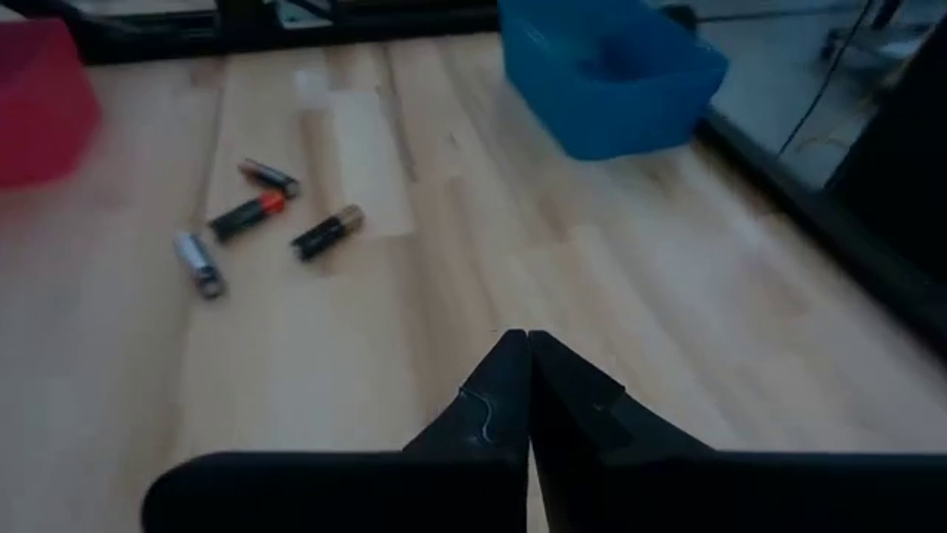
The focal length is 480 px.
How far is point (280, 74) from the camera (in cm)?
45.5
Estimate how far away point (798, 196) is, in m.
0.324
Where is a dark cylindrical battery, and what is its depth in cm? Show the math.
Pixel: (344, 222)
Edges: (296, 252), (361, 211)
Apparent span = sqrt((361 - 296)^2 + (252 - 211)^2) = 77 px
Real span ≈ 4.8 cm
Distance = focal length * real span / apparent span = 480 * 4.8 / 77 = 29.9 cm
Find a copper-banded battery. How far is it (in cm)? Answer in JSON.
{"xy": [271, 178], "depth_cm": 33.2}
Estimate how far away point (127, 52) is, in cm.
45.5
